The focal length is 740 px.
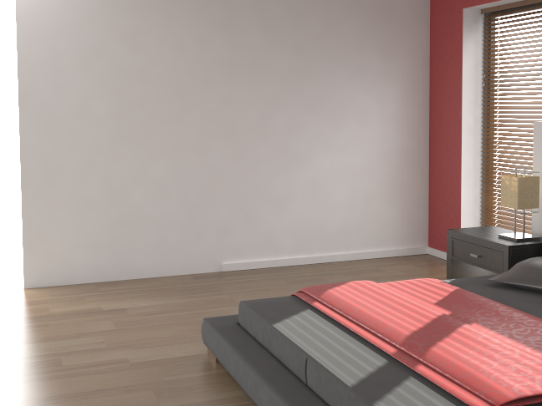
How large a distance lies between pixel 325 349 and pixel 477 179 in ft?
11.4

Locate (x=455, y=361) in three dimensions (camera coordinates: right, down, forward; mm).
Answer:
(684, 586, 2773)

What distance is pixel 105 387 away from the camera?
3.55m

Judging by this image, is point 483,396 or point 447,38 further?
point 447,38

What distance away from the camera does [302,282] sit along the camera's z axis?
5577 millimetres

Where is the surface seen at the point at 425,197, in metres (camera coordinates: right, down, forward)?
(1.37, -0.05, 6.55)

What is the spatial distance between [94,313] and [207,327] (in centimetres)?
119

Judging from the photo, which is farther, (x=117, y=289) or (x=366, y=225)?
(x=366, y=225)

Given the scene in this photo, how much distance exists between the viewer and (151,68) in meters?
5.61

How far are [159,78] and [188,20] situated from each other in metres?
0.51

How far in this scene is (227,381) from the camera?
3606 millimetres

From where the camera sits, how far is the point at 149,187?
18.7 ft

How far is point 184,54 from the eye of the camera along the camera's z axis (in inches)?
224

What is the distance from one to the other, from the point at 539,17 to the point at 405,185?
1857mm

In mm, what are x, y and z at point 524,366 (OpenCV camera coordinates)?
(919, 592, 2710)

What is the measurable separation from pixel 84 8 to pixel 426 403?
13.2 ft

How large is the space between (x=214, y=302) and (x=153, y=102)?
164 cm

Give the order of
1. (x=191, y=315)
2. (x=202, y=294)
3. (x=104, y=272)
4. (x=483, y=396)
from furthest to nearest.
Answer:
(x=104, y=272) > (x=202, y=294) > (x=191, y=315) > (x=483, y=396)

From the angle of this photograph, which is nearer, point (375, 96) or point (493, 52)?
point (493, 52)

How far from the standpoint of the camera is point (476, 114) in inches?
238

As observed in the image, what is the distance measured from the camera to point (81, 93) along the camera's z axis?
5459 mm

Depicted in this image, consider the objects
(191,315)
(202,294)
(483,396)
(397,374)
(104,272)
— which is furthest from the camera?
(104,272)

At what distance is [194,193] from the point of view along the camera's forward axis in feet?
19.1
